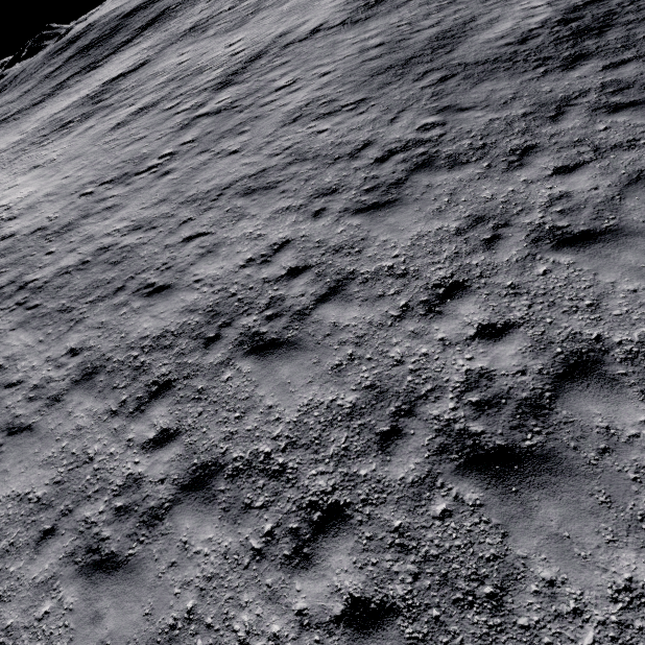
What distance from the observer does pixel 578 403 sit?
4.32m

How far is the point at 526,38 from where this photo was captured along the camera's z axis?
10141 millimetres

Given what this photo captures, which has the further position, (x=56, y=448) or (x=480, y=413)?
(x=56, y=448)

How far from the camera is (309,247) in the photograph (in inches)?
304

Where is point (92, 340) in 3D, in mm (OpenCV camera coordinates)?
(-5624, 447, 8184)

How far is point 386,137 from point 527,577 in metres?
9.83

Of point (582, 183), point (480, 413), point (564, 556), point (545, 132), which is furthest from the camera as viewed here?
point (545, 132)

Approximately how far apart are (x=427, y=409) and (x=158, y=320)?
630 centimetres

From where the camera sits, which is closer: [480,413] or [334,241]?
[480,413]

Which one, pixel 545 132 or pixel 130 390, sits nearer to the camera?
pixel 130 390

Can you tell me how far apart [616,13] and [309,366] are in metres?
13.3

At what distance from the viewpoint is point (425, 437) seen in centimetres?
466

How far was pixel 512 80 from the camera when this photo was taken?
29.6ft

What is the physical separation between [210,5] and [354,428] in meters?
50.1

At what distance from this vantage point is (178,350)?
23.3 ft

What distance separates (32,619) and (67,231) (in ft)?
40.6

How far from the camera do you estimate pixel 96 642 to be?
444 centimetres

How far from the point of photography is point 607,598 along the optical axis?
3331 millimetres

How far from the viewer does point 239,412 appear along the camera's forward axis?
578cm

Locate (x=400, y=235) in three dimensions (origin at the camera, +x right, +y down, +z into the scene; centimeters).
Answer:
(165, -184, 706)

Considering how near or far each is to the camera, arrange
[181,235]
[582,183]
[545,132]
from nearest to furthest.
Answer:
1. [582,183]
2. [545,132]
3. [181,235]

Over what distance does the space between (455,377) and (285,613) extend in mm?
3752

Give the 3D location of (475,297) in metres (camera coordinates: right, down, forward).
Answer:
(2.59, -0.41, 5.65)
